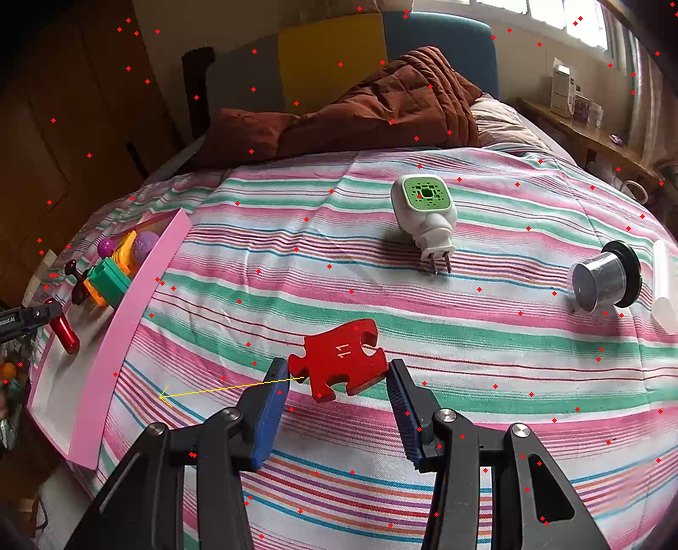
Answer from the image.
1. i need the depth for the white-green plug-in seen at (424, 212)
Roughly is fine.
0.18 m.
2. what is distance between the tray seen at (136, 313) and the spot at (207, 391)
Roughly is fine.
0.12 m.
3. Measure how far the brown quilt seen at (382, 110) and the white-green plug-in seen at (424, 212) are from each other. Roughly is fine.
0.27 m.
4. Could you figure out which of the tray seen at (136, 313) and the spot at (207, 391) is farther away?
The tray seen at (136, 313).
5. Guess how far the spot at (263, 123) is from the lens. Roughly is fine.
0.34 m.
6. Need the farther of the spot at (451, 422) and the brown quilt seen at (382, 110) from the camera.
The brown quilt seen at (382, 110).
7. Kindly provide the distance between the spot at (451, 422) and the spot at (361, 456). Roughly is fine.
0.07 m.
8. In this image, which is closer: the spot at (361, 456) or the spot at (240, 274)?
The spot at (361, 456).
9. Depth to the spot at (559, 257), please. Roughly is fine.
0.18 m.
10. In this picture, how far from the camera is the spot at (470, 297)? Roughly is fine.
0.17 m.
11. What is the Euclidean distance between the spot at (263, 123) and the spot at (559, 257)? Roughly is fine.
0.44 m.
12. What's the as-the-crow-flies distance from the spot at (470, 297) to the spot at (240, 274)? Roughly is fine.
0.19 m.
